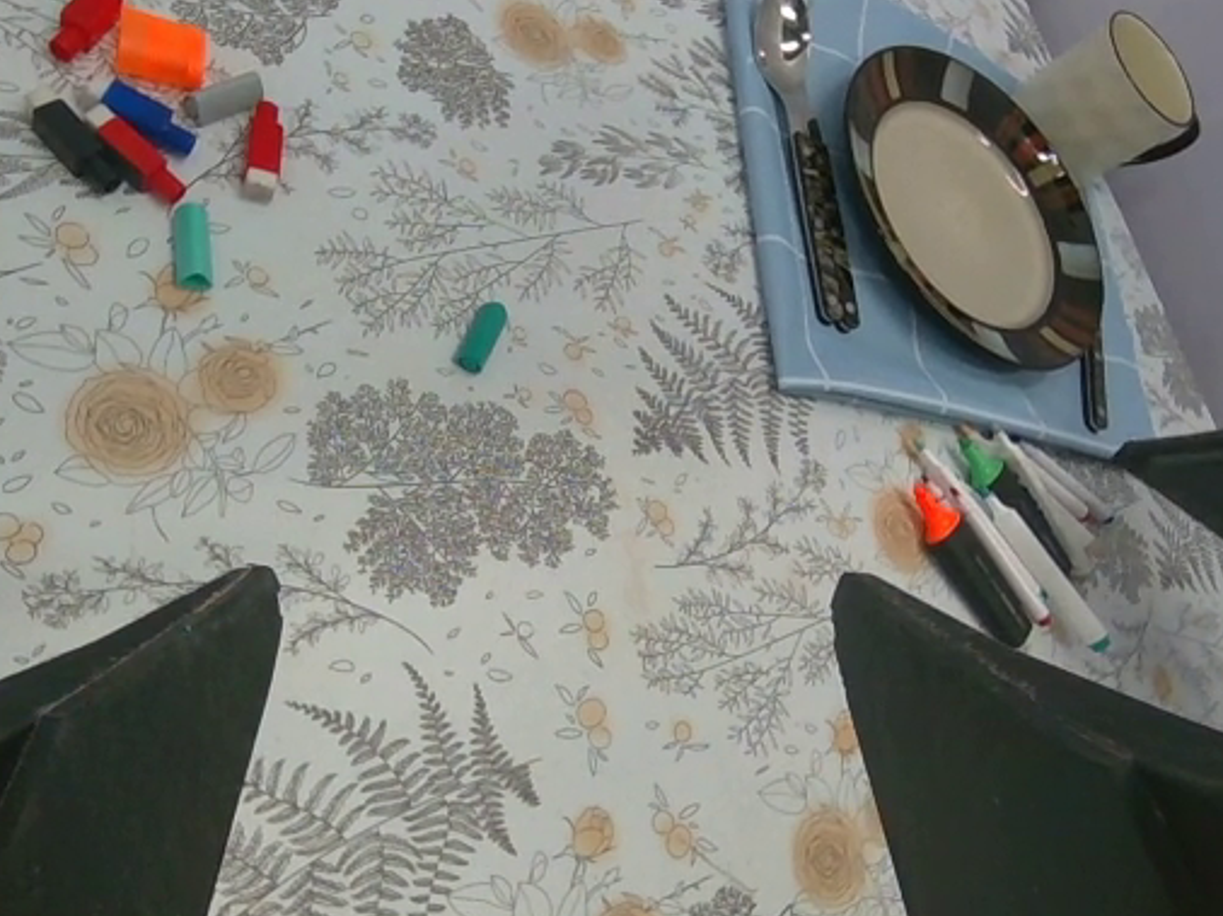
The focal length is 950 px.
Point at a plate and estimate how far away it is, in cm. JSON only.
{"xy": [977, 209], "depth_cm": 59.9}
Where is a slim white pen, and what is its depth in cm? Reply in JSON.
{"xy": [1074, 615], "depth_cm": 51.1}
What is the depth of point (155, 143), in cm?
35.1
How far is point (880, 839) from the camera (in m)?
0.42
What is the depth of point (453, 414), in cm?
38.0
